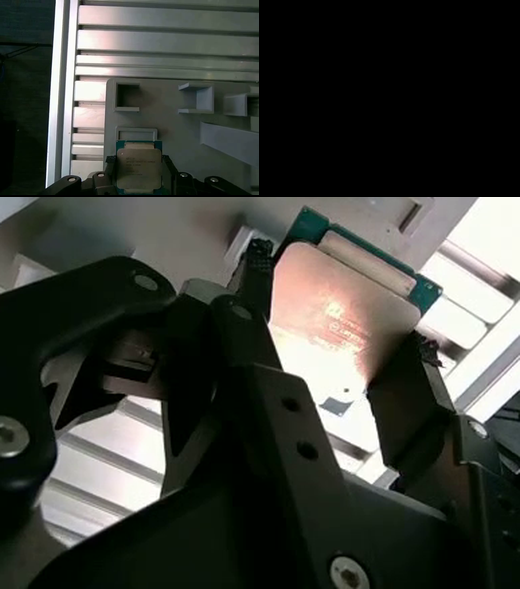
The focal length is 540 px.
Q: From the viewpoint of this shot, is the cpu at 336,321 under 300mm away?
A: Yes
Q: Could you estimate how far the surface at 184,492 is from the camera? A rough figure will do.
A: 77mm
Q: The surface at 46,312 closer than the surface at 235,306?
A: Yes
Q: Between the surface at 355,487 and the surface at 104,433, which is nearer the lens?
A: The surface at 355,487
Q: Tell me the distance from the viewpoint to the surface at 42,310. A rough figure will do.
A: 88mm
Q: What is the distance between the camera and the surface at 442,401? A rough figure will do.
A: 125mm
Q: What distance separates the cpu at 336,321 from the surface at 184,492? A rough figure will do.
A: 80mm
